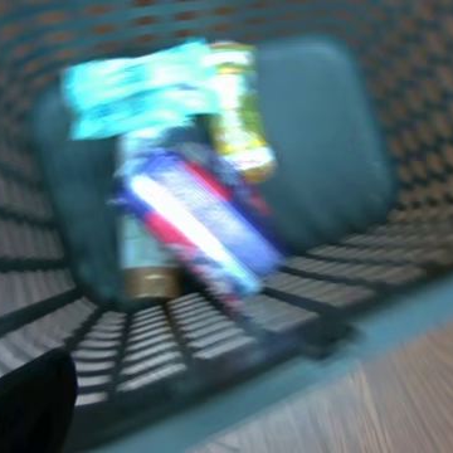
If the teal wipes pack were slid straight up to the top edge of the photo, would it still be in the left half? Yes.
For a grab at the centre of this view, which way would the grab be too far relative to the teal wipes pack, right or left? Right.
